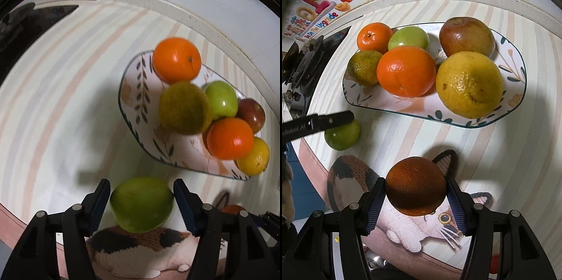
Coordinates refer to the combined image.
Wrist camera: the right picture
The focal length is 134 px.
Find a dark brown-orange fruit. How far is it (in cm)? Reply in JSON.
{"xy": [416, 188], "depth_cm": 9.3}
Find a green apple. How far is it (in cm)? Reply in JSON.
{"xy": [342, 135], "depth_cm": 16.4}
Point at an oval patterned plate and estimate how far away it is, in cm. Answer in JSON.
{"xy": [513, 71], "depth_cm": 10.3}
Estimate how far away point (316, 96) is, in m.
0.29
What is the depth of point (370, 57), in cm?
13.5
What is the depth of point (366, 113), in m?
0.20
